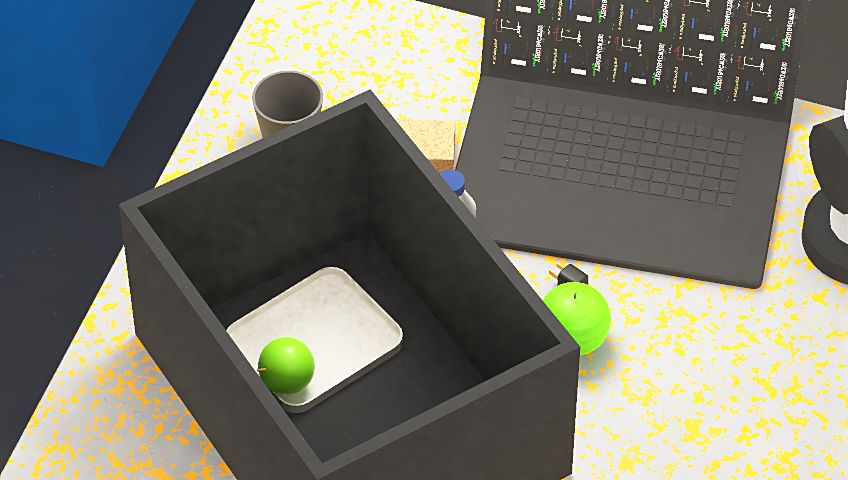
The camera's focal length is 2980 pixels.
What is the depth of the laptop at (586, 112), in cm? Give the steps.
Actual span: about 35.9 cm
Opposite edges: (475, 94), (786, 145)
Apparent span = sqrt((786 - 475)^2 + (145 - 94)^2) = 315 px
Distance = focal length * actual span / apparent span = 2980 * 35.9 / 315 = 339.6 cm
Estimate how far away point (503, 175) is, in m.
3.335
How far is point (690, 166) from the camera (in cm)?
334.2
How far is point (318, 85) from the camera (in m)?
3.319
